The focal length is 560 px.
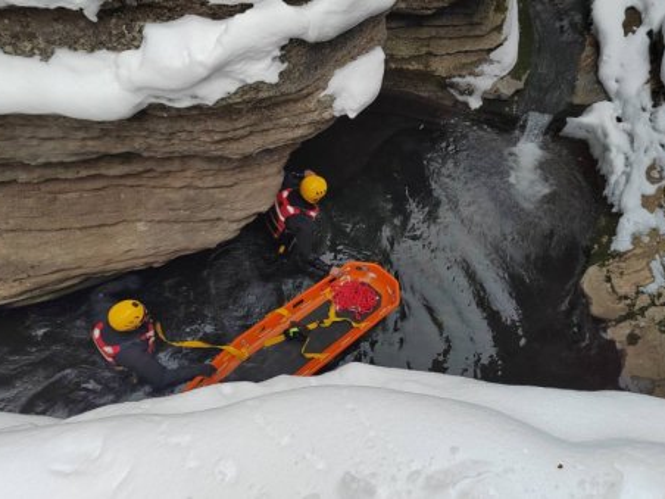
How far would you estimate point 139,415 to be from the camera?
3452 millimetres

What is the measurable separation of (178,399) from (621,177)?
547 cm

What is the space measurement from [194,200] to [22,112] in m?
1.62

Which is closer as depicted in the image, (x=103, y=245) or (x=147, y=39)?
(x=147, y=39)

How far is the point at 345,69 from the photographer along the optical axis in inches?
198

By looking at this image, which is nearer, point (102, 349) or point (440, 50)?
point (102, 349)

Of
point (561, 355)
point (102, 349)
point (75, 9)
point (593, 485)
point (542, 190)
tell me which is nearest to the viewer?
point (593, 485)

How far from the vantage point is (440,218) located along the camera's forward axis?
6659mm

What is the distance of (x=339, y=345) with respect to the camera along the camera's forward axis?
217 inches

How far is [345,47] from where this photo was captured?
485cm

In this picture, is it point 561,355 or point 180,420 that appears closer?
point 180,420

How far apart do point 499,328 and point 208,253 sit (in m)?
3.19

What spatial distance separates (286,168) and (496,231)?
2.55m

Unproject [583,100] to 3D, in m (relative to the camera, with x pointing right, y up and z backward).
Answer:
(3.25, 1.93, -7.35)

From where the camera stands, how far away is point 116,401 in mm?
5328

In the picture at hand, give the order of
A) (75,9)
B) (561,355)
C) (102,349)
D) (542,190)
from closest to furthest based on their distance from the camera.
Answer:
(75,9)
(102,349)
(561,355)
(542,190)

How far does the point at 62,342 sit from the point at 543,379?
4.77 metres

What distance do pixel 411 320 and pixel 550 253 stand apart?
1.83 m

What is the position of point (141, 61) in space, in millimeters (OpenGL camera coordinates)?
(-1310, 1294, -3869)

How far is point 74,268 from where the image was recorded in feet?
16.9

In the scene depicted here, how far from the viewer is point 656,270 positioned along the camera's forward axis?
585cm

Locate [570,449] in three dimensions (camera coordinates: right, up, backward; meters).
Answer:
(1.36, -1.15, -3.25)

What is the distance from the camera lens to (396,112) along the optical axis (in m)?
7.39
